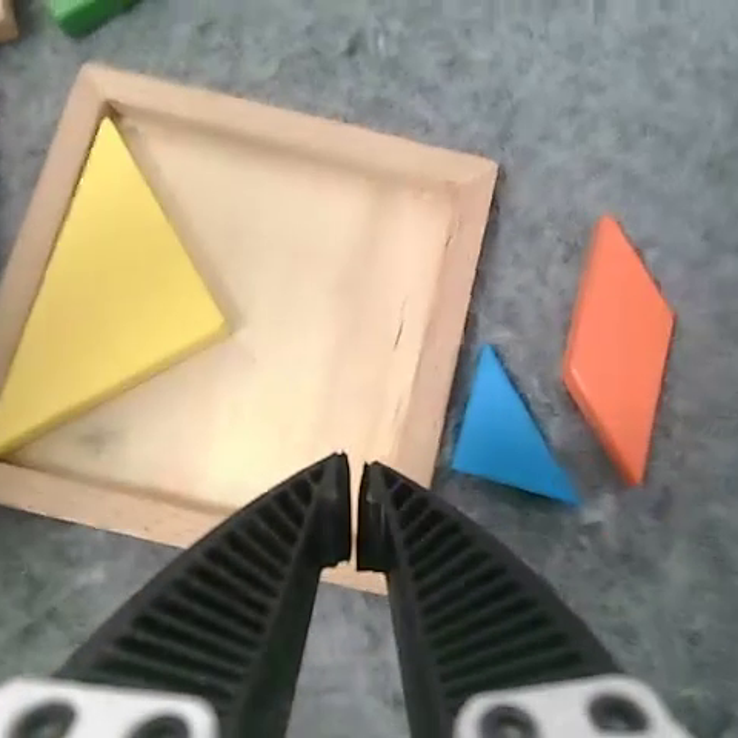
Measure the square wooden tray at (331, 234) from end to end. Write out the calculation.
Physical span ≈ 12.0 cm
Edge pixels: (5, 273), (451, 381)
Apparent span = sqrt((451 - 5)^2 + (381 - 273)^2) = 459 px
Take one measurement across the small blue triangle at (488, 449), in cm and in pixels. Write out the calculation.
Physical span ≈ 2.5 cm
Edge pixels: (453, 470), (535, 423)
Apparent span = sqrt((535 - 453)^2 + (470 - 423)^2) = 95 px
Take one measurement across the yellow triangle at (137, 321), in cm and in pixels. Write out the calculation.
Physical span ≈ 4.4 cm
Edge pixels: (41, 286), (201, 345)
Apparent span = sqrt((201 - 41)^2 + (345 - 286)^2) = 171 px
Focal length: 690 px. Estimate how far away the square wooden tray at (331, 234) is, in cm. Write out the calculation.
Depth = focal length * physical span / apparent span = 690 * 12.0 / 459 = 18.0 cm
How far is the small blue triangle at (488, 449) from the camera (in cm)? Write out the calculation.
Depth = focal length * physical span / apparent span = 690 * 2.5 / 95 = 18.2 cm
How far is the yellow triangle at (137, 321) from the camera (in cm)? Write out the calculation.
Depth = focal length * physical span / apparent span = 690 * 4.4 / 171 = 17.8 cm
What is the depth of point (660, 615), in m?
0.18
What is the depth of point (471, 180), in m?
0.19
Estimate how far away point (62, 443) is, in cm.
18.1
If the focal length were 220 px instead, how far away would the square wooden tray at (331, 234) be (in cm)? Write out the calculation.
Depth = focal length * physical span / apparent span = 220 * 12.0 / 459 = 5.8 cm
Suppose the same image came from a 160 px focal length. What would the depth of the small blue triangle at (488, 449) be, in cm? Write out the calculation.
Depth = focal length * physical span / apparent span = 160 * 2.5 / 95 = 4.2 cm
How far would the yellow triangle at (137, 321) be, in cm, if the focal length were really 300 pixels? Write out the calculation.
Depth = focal length * physical span / apparent span = 300 * 4.4 / 171 = 7.7 cm
